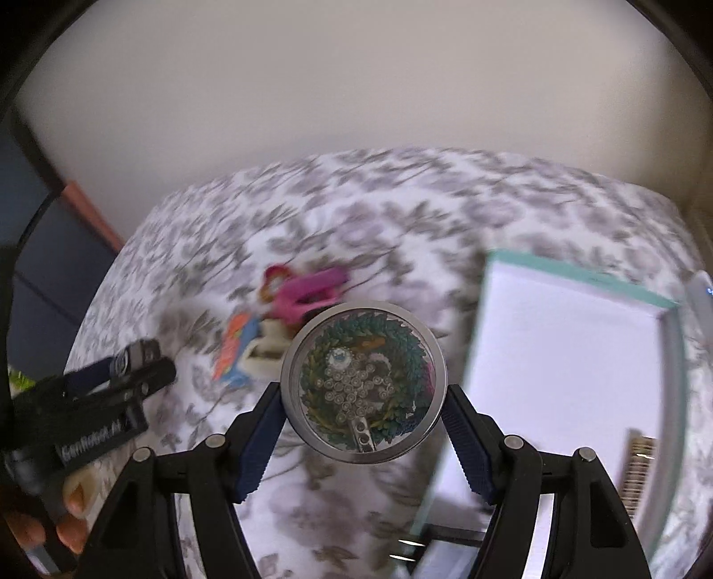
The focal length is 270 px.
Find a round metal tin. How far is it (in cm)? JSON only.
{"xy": [362, 383], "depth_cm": 10.8}
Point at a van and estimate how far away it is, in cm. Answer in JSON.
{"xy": [138, 356], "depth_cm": 13.1}
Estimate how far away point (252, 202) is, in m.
0.41
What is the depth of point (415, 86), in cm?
29.5
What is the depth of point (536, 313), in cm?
20.3
